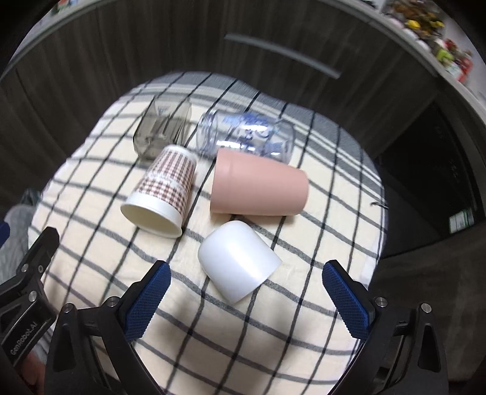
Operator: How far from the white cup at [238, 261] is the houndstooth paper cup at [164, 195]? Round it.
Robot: 9 centimeters
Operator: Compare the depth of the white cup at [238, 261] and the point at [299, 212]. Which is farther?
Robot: the point at [299, 212]
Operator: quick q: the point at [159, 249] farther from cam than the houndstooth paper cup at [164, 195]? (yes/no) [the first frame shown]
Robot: yes
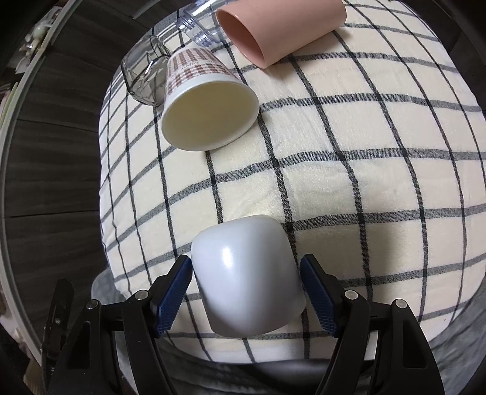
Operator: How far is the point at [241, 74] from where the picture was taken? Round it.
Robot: 15 centimeters
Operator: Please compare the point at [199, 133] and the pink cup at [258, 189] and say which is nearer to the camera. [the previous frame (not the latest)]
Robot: the pink cup at [258, 189]
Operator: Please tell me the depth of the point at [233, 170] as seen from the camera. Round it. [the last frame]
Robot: 16 centimeters
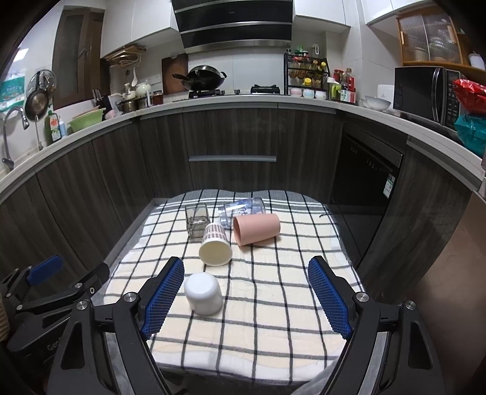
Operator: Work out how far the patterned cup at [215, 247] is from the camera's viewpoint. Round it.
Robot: 39 centimeters
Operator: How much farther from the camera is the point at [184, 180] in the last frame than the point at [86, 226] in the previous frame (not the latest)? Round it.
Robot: 71 centimeters
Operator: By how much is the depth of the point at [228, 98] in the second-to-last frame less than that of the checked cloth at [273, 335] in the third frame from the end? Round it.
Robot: 8 centimeters
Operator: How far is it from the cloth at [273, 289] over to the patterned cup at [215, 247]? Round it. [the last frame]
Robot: 15 centimeters
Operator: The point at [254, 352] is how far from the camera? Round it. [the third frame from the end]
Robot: 17 centimeters
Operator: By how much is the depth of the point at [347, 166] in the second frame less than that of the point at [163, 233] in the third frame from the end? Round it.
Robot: 8 centimeters
